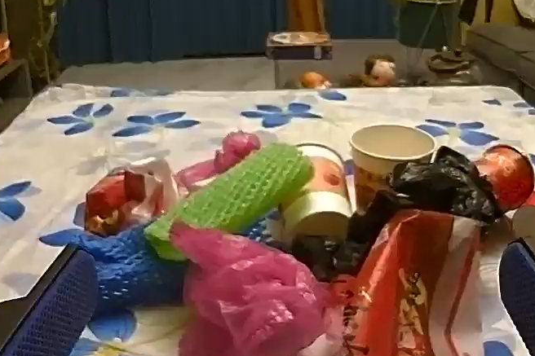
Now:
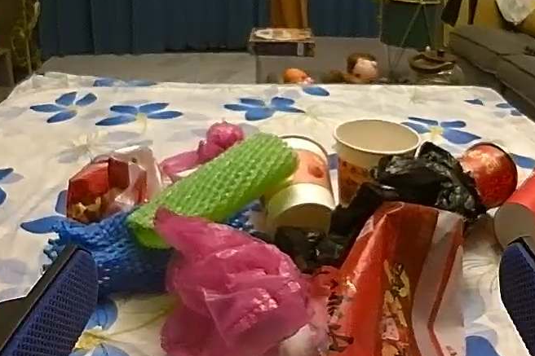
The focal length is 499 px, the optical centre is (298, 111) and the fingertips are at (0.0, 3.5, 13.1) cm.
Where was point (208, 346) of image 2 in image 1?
out of view
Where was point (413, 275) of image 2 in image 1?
[430, 282]
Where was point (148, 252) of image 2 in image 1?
[166, 265]
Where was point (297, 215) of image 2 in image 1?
[314, 223]
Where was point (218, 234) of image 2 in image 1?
[234, 245]
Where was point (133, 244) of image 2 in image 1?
[150, 257]
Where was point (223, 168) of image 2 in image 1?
[240, 178]
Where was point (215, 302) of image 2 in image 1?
[232, 314]
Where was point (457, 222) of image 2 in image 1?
[474, 228]
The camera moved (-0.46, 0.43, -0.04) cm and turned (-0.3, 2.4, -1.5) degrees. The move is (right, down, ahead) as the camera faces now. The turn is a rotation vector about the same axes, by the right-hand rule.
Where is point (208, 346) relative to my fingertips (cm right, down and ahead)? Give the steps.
Match in image 1: out of view, so can't triangulate
Depth ~ 24.8 cm
Right of the camera ~ -5.0 cm
Down from the camera ~ 12.9 cm
Offset = (right, down, depth) - fingertips = (-5.0, 12.9, 24.8) - (0.0, 3.5, 13.1) = (-5.0, 9.4, 11.7) cm
Between the fingers? no
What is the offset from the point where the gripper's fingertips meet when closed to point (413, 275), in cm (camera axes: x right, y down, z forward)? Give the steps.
Match in image 1: (430, 282)
Lens distortion: too large to triangulate
Depth ~ 27.9 cm
Right of the camera ~ 6.8 cm
Down from the camera ~ 9.8 cm
Offset = (right, down, depth) - fingertips = (6.8, 9.8, 27.9) - (0.0, 3.5, 13.1) = (6.8, 6.3, 14.8) cm
Between the fingers? no
